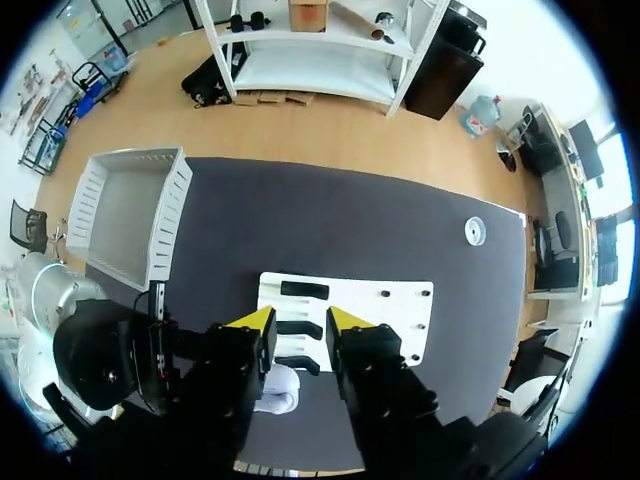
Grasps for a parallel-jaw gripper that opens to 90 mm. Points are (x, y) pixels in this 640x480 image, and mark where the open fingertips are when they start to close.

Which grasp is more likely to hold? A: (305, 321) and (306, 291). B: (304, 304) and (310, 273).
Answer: B

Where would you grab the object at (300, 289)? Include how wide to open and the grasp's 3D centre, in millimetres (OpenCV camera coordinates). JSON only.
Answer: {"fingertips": [[302, 302], [305, 275]], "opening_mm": 41, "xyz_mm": [-5, 83, 307]}

